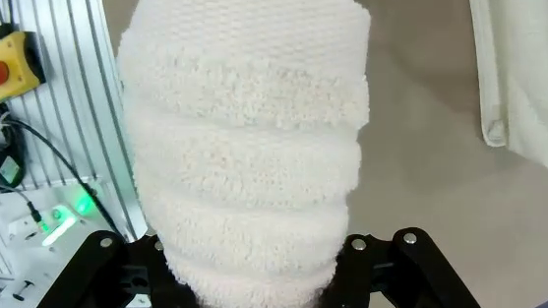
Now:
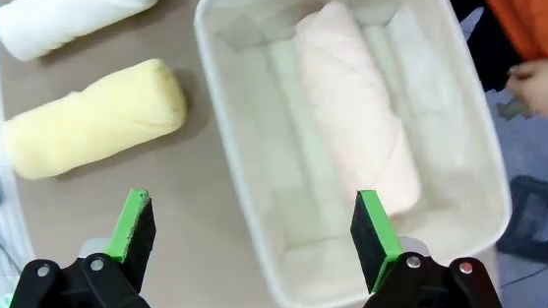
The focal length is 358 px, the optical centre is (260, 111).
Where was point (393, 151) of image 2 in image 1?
out of view
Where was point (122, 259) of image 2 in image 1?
on the gripper
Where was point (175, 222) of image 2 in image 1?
[382, 81]
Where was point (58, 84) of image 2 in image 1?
out of view
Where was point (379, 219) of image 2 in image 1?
out of view
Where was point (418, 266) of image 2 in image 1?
on the gripper
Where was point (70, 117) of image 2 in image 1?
out of view
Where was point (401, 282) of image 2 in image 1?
on the gripper
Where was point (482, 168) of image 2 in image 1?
out of view
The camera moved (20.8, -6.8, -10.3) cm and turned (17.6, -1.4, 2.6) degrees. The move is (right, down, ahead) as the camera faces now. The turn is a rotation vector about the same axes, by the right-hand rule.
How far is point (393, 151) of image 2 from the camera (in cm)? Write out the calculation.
Same point in image 1: out of view, so can't triangulate
Estimated depth ≈ 32.3 cm
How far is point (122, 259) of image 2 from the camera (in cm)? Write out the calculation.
Same point in image 1: it moves with the camera, so can't triangulate
Estimated depth ≈ 10.3 cm
